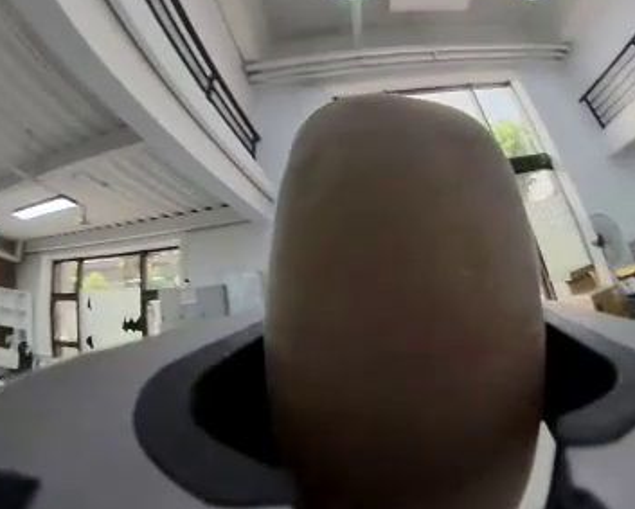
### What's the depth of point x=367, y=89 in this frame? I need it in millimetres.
3943 millimetres

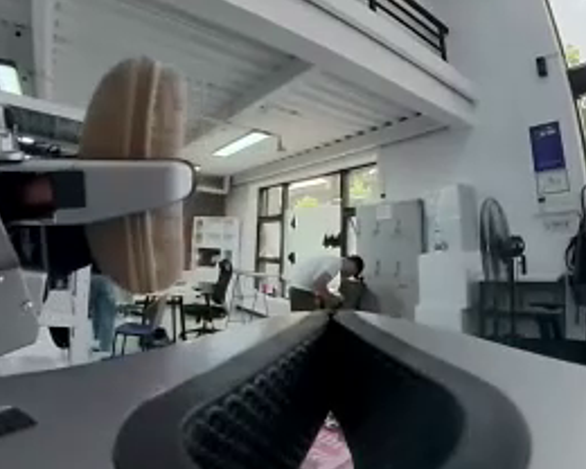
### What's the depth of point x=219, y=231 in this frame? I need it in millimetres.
6205 millimetres

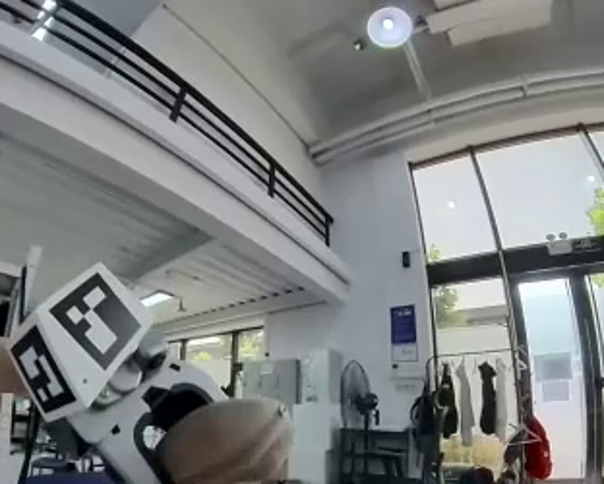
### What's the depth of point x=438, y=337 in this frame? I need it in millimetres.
3201 millimetres

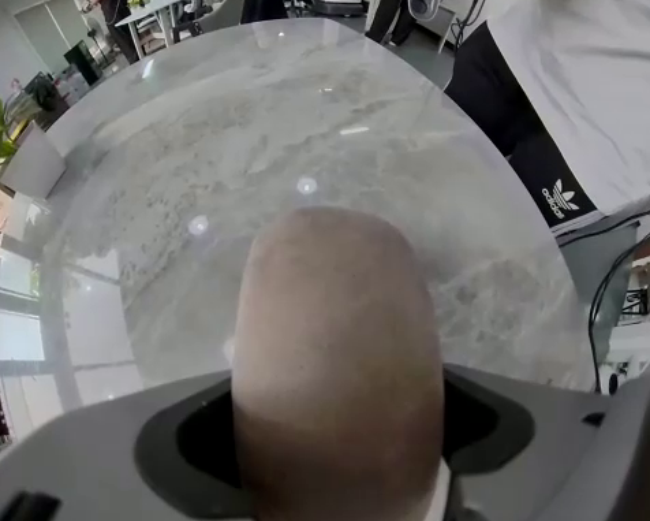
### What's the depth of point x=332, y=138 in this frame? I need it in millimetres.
157 millimetres

